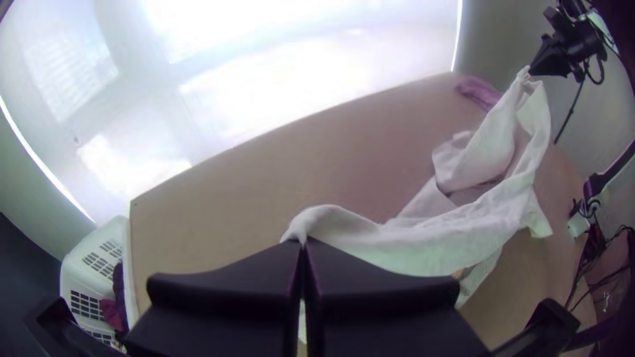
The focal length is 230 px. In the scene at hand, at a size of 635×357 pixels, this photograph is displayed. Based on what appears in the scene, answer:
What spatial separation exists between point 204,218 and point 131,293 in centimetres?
23.0

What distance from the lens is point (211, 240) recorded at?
0.384m

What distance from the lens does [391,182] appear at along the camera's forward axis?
40.5cm

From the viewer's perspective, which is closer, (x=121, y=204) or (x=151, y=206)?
(x=151, y=206)

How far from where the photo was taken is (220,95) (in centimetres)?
64.1

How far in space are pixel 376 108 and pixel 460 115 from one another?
25.1cm

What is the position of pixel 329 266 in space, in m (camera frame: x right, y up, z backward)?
(0.008, -0.024, -0.063)

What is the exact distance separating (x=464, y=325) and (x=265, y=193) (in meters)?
0.416

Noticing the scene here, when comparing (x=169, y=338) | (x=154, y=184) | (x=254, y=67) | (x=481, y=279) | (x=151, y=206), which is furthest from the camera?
(x=154, y=184)

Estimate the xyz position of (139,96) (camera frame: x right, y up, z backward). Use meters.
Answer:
(-0.473, 0.252, -0.509)

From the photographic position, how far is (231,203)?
17.00 inches

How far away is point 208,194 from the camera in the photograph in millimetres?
456

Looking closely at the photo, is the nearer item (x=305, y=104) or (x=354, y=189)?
(x=354, y=189)

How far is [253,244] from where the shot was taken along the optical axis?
36.9 cm

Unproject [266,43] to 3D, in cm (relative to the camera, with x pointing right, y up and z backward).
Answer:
(-10.5, 41.5, -58.2)

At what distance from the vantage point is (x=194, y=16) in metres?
0.435

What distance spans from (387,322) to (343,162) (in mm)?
426

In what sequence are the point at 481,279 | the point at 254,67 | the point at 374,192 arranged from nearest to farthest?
the point at 481,279 < the point at 374,192 < the point at 254,67

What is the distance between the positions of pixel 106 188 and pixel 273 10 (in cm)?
83.8

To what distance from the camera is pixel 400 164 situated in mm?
428

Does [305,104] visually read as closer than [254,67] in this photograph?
No

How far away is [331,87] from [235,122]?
37.0 centimetres

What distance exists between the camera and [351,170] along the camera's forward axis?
1.438ft
